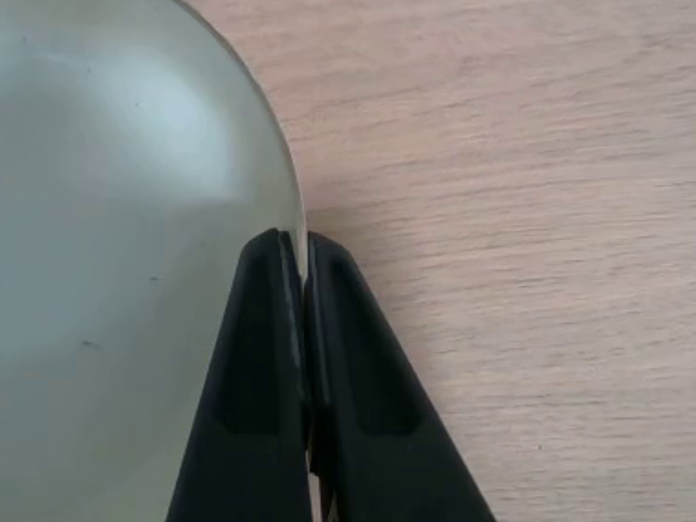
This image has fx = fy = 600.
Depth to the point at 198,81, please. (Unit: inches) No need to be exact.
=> 5
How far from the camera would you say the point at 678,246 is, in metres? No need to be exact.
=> 0.17
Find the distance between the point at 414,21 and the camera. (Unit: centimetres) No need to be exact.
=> 17
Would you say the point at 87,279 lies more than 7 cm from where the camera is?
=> yes
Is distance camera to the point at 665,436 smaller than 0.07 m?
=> no
